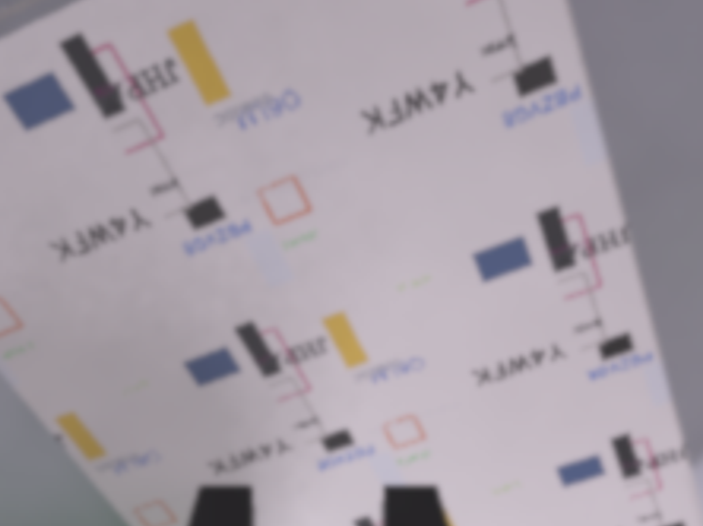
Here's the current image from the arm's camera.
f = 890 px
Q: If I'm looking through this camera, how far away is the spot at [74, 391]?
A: around 229 mm
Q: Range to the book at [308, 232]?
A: around 208 mm
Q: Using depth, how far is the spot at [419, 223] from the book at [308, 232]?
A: around 26 mm
